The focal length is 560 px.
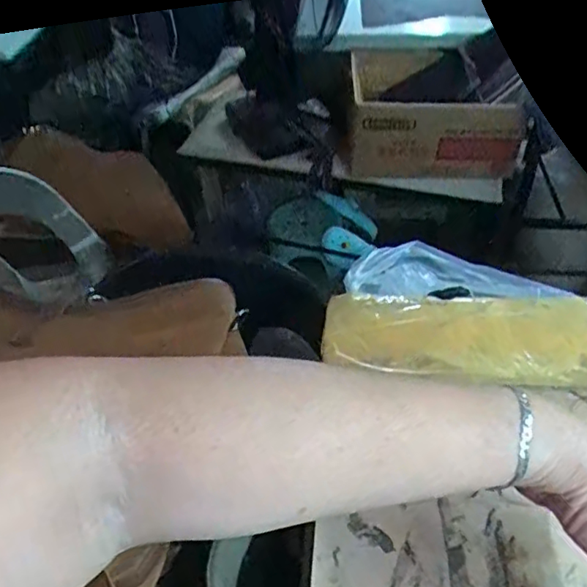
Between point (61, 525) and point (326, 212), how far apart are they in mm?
1848

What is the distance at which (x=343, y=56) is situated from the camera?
1370 millimetres

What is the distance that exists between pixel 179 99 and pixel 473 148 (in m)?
1.061

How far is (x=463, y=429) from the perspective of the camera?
0.793ft

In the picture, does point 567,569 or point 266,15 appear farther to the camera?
point 266,15

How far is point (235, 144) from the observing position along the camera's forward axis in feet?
5.415

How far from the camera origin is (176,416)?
20.7 cm

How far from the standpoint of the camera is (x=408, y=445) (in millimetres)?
230

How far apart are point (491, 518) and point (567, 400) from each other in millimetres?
133

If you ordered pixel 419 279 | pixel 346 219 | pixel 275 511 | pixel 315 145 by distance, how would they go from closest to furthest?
pixel 275 511 < pixel 419 279 < pixel 315 145 < pixel 346 219

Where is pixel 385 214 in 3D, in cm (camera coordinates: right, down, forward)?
(34.3, -29.4, 210.3)

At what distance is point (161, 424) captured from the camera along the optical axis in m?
0.204

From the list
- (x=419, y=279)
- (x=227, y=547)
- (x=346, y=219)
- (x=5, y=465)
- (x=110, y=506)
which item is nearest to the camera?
(x=5, y=465)

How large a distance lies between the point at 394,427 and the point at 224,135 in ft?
4.810

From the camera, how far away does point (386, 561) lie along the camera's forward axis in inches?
15.01

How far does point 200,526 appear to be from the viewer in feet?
0.741

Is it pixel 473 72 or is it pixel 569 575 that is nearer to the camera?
pixel 569 575

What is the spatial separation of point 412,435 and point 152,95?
2023mm

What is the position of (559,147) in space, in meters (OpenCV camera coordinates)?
(1.076, -0.591, 2.275)

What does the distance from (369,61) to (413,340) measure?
3.317 ft

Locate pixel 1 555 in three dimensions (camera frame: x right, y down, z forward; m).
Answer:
(-0.099, 0.088, 0.190)

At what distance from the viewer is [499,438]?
0.246m

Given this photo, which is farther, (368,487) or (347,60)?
(347,60)
